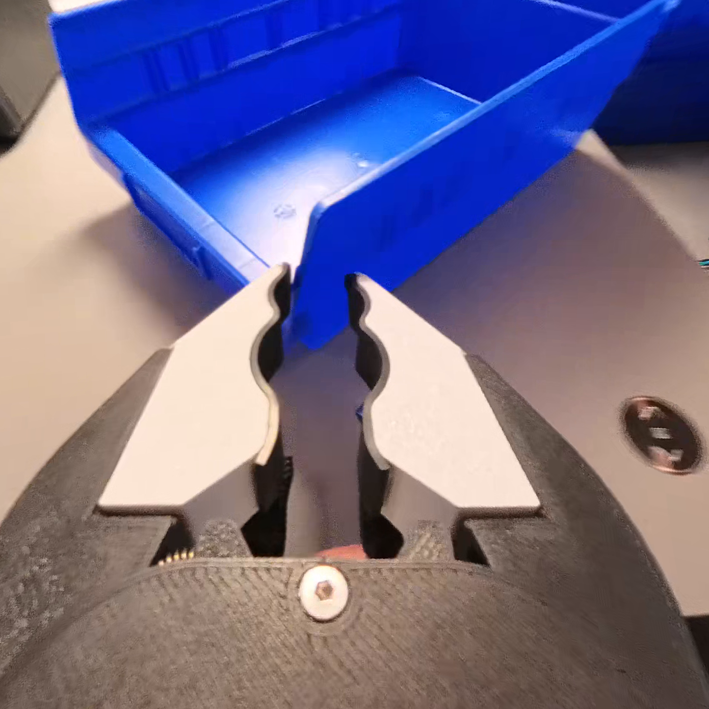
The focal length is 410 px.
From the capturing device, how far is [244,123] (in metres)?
0.285

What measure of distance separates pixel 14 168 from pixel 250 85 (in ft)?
0.616

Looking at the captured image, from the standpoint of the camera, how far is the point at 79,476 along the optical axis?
0.067 metres

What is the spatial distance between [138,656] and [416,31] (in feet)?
1.373

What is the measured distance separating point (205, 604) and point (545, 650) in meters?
0.039

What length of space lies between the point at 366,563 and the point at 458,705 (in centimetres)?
1.6

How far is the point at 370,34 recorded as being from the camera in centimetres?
31.4

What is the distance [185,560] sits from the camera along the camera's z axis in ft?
0.219

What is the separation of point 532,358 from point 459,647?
0.183 m

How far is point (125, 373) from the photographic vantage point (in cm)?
19.8

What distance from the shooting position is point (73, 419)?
0.607ft

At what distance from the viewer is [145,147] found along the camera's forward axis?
9.69 inches

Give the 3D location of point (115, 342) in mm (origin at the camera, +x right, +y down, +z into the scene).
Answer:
(-126, -8, 207)

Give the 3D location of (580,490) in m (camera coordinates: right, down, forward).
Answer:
(0.037, 0.021, 0.073)

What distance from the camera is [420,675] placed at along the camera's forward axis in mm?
49

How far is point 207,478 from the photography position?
2.68 inches

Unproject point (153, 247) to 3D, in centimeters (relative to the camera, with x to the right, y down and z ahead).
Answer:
(-12.6, -6.8, 24.1)

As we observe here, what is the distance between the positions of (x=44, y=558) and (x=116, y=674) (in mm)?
22
